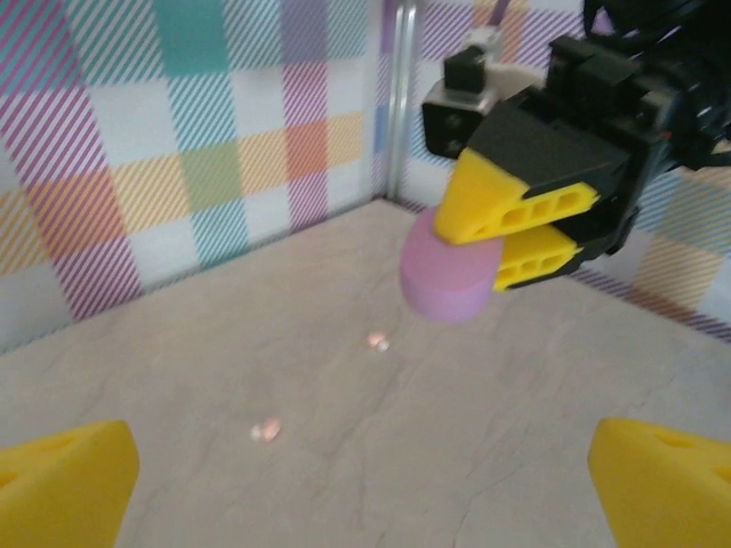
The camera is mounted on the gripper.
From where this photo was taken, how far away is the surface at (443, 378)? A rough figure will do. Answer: I'd estimate 49 cm.
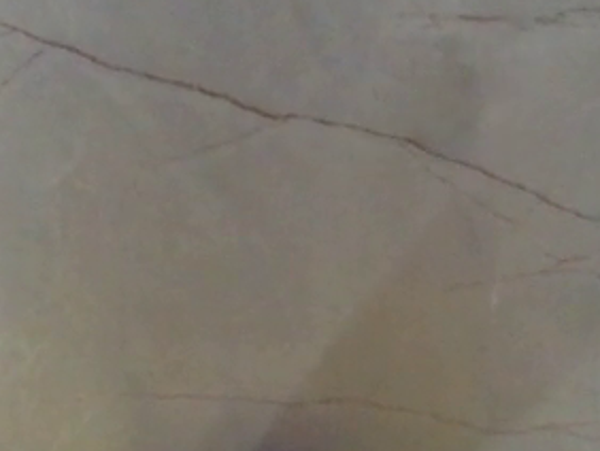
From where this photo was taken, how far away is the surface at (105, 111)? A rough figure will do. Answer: I'd estimate 8 cm.
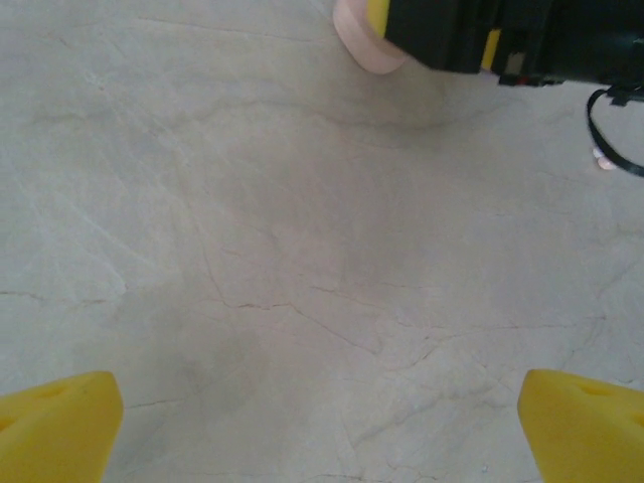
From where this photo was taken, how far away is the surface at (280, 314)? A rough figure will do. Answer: I'd estimate 21 cm.
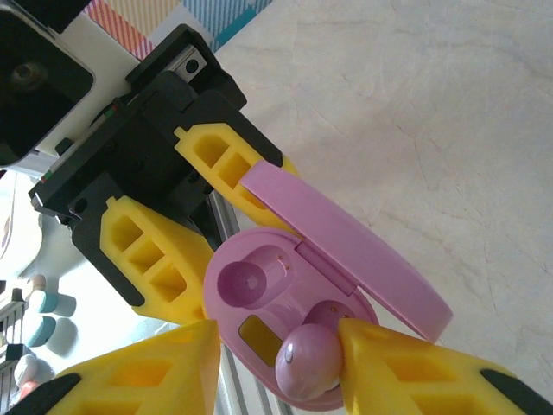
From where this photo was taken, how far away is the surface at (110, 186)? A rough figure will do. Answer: I'd estimate 12 cm.
